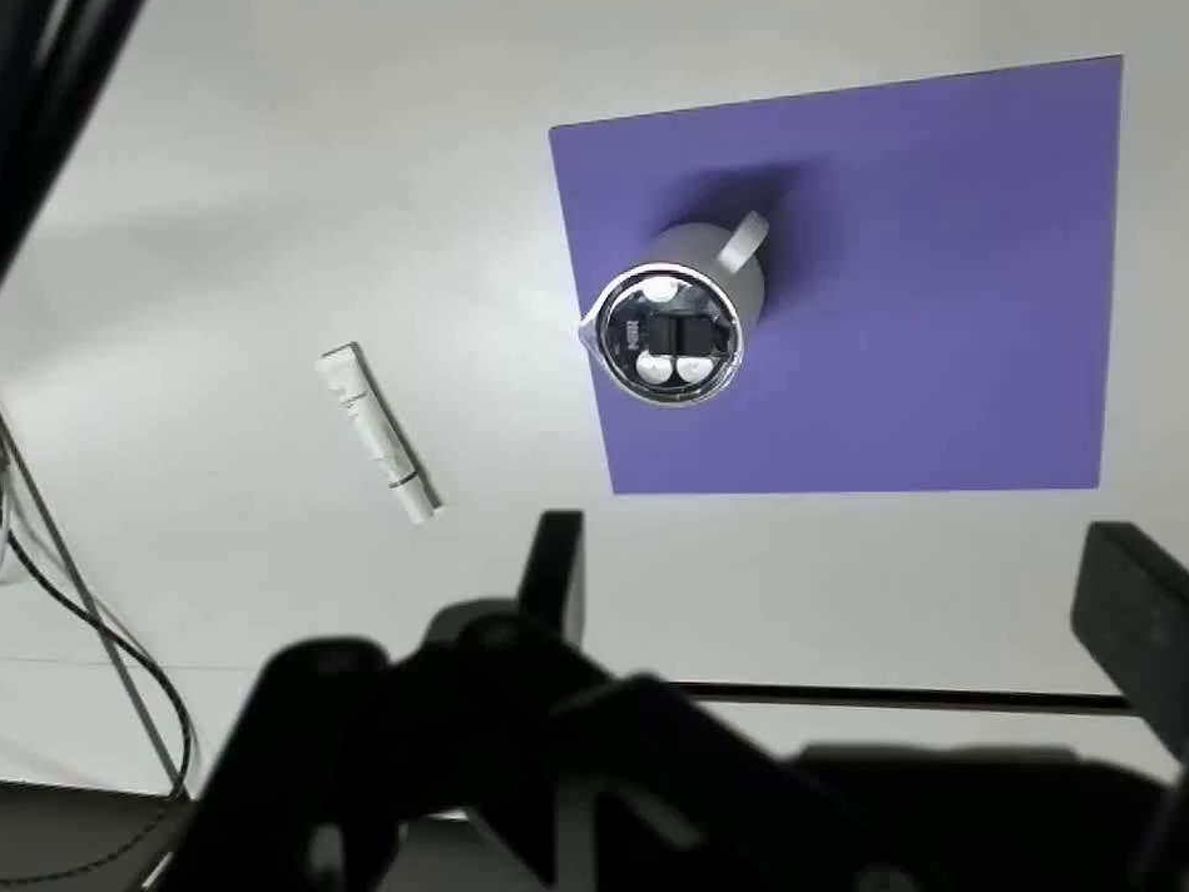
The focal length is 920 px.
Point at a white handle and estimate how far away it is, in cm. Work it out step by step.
Location: (751, 232)
Edge pixels: (724, 270), (762, 217)
Size in pixels = sqrt((762 - 724)^2 + (270 - 217)^2) = 65 px
Physical size ≈ 3.7 cm
Distance = focal length * physical size / size in pixels = 920 * 3.7 / 65 = 52.4 cm
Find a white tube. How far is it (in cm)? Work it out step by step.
Location: (343, 370)
Edge pixels: (332, 349), (432, 514)
Size in pixels = sqrt((432 - 332)^2 + (514 - 349)^2) = 193 px
Physical size ≈ 14.7 cm
Distance = focal length * physical size / size in pixels = 920 * 14.7 / 193 = 70.1 cm
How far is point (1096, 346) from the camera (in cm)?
56.5
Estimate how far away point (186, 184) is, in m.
0.645
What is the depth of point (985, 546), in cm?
64.5
